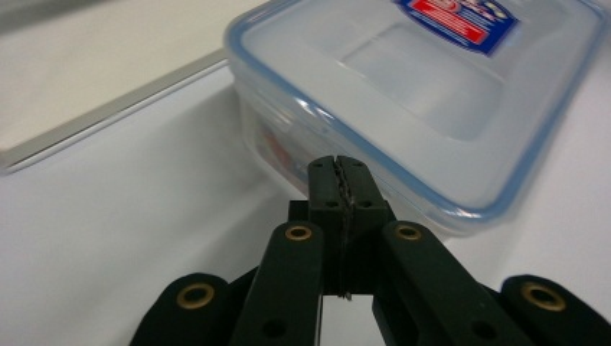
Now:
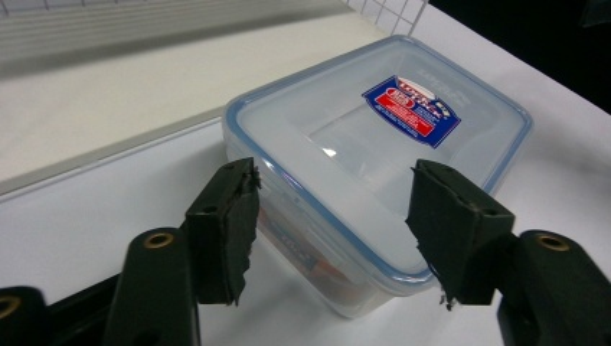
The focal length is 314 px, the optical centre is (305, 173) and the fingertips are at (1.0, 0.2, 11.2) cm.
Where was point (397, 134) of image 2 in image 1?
[442, 44]
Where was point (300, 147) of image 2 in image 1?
[330, 74]
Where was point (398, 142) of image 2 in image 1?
[445, 53]
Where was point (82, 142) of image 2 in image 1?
[99, 92]
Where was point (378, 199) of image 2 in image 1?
[426, 123]
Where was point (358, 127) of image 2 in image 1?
[395, 40]
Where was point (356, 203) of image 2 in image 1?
[401, 131]
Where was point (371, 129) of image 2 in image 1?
[409, 40]
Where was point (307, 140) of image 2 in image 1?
[339, 65]
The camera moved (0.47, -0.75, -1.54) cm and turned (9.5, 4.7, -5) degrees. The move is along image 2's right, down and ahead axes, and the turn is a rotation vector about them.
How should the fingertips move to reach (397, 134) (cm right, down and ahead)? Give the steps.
In image 1: (442, 44)
Lens distortion: small
Corrected for the turn = (442, 44) rotated by (-9.5, -4.7, 5) degrees = (414, 115)
Shift in y = 115 - 134 = -19 px
Pixels from centre = 115 - 173 = -58 px
Depth = (focal length * move down - pixels from centre * move ahead) / shift = (314 * (-0.75) - (-58) * (-1.54)) / (-19) = (-235.5 - 89.32) / (-19) = -324.82 / (-19) = 17.1 cm
Right of the camera = (x - centre x) * depth / focal length = (397 - 305) * 17.1 / 314 = 5.0 cm
Down from the camera = (y - centre y) * depth / focal length = (134 - 173) * 17.1 / 314 = -2.1 cm
Offset = (right, down, depth) - fingertips = (5.0, -2.1, 17.1) - (1.0, 0.2, 11.2) = (4.0, -2.3, 5.9) cm
Is that point where the fingertips would close? no
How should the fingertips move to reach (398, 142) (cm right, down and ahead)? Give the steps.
In image 1: (445, 53)
Lens distortion: small
Corrected for the turn = (445, 53) rotated by (-9.5, -4.7, 5) degrees = (417, 123)
Shift in x = 417 - 398 = 19 px
Pixels from centre = 417 - 305 = 112 px
Depth = (focal length * move right - pixels from centre * move ahead) / shift = (314 * 0.47 - 112 * (-1.54)) / 19 = (147.58 - (-172.48)) / 19 = 320.06 / 19 = 16.8 cm
Right of the camera = (x - centre x) * depth / focal length = (398 - 305) * 16.8 / 314 = 5.0 cm
Down from the camera = (y - centre y) * depth / focal length = (142 - 173) * 16.8 / 314 = -1.7 cm
Offset = (right, down, depth) - fingertips = (5.0, -1.7, 16.8) - (1.0, 0.2, 11.2) = (4.0, -1.9, 5.6) cm
Is that point where the fingertips would close? no
